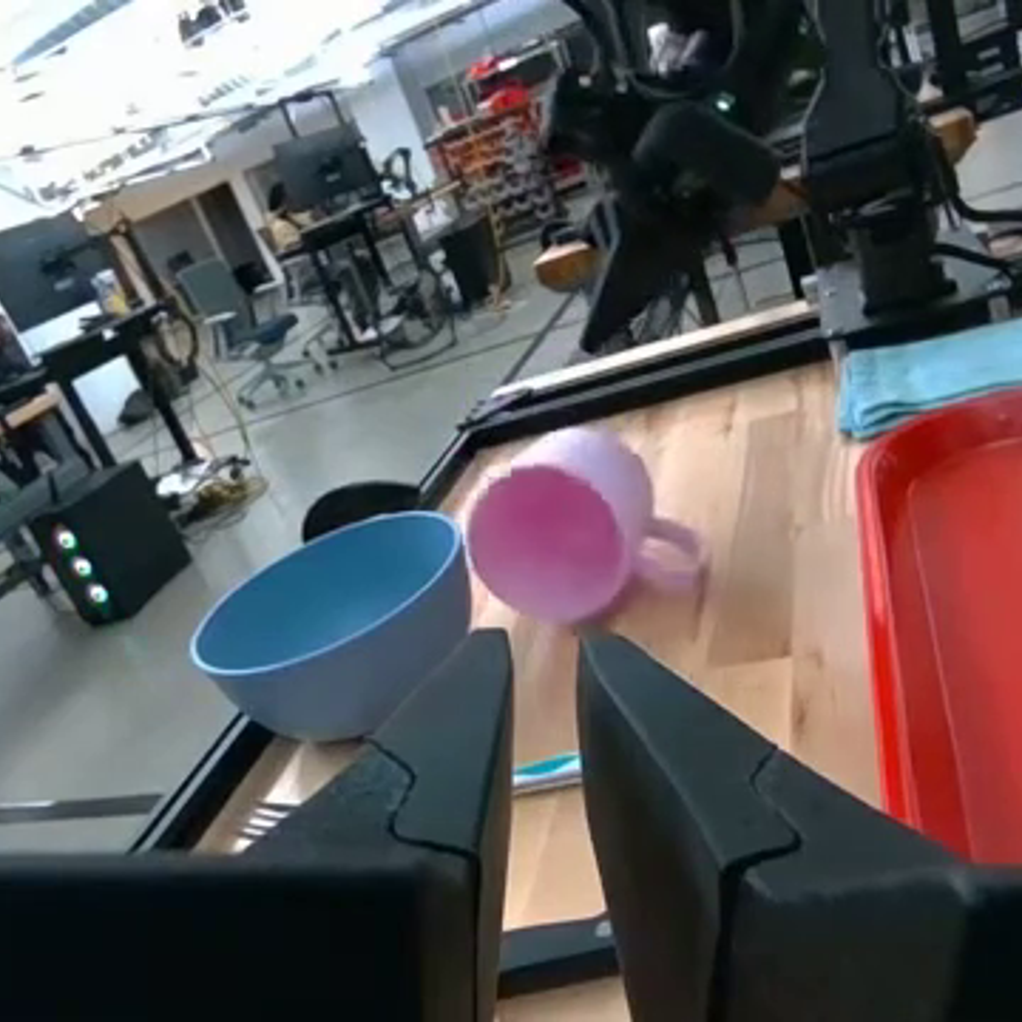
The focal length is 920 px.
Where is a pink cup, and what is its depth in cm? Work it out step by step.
Location: (563, 526)
Edges: (501, 598), (651, 487)
Size in the image = √((651 - 501)² + (598 - 487)²) = 187 px
Physical size ≈ 9.8 cm
Distance from the camera = focal length · physical size / size in the image = 920 · 9.8 / 187 = 48.2 cm
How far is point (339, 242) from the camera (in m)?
5.411
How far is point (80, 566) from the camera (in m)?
3.441
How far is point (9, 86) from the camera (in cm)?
497.1
